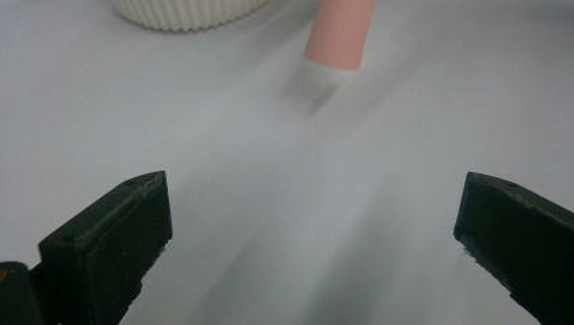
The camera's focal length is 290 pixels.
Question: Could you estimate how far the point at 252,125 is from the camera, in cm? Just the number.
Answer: 17.3

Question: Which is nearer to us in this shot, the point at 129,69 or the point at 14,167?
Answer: point at 14,167

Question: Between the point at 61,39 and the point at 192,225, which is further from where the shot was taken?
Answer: point at 61,39

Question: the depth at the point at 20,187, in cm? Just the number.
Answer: 14.5

